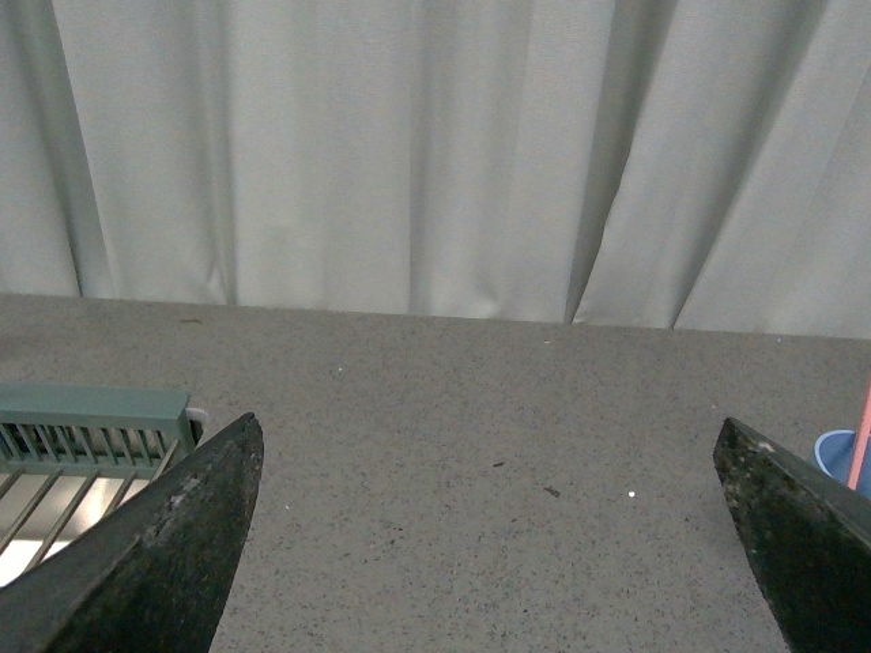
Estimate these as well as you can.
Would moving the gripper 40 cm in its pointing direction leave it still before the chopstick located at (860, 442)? no
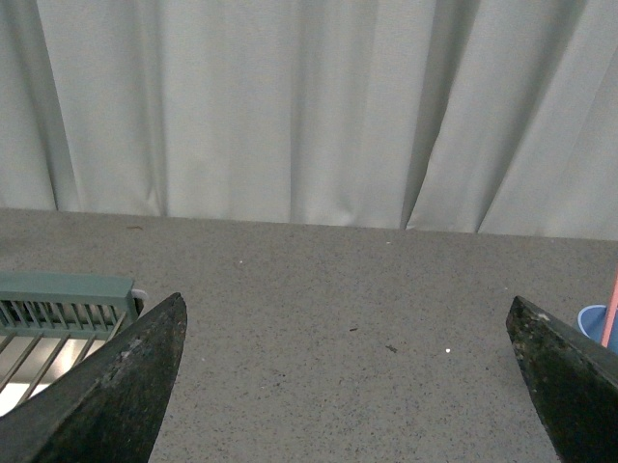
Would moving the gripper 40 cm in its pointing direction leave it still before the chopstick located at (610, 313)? no
